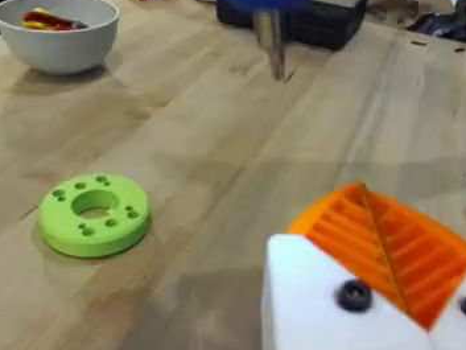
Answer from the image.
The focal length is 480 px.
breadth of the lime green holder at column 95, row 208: 3.3 inches
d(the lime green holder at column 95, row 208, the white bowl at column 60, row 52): 9.9 inches
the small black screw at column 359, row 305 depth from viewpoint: 4.2 inches
